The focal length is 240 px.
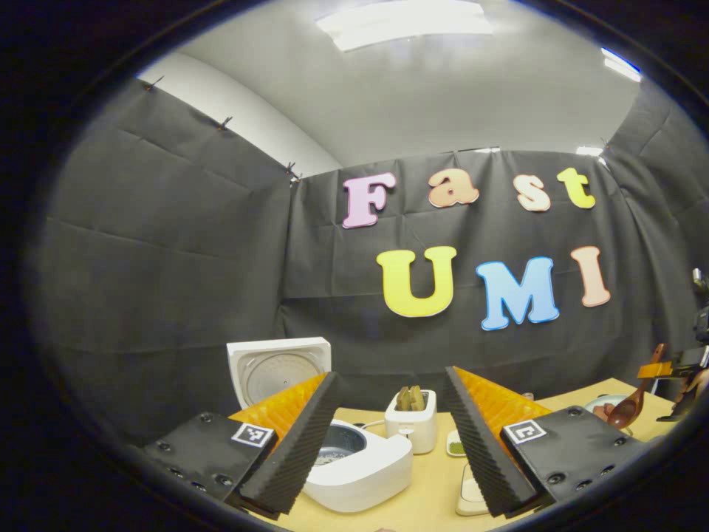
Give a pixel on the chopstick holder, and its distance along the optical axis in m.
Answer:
(412,428), 0.458 m

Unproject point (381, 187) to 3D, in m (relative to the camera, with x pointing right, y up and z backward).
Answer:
(0.136, 0.484, -1.208)

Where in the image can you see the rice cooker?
(360,465)

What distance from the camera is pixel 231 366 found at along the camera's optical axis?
40.6 cm

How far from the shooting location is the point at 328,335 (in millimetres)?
1045

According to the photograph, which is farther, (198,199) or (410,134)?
(410,134)

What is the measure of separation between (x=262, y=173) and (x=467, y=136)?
2.374m

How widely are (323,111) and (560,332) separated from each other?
305.4 cm

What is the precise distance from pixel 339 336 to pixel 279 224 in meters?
0.789

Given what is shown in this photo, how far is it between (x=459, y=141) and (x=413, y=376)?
2873mm

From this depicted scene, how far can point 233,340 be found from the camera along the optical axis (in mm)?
894

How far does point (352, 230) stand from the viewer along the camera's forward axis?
3.907ft

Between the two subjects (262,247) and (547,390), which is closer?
(547,390)

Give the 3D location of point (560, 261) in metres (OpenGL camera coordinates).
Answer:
(0.857, 0.023, -0.710)

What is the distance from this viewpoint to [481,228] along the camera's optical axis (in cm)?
91.4

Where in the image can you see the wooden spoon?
(629, 406)

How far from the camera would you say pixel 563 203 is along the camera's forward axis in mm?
764

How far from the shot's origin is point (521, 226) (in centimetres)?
83.7

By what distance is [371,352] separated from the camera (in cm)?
94.3

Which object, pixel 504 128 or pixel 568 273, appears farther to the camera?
pixel 504 128
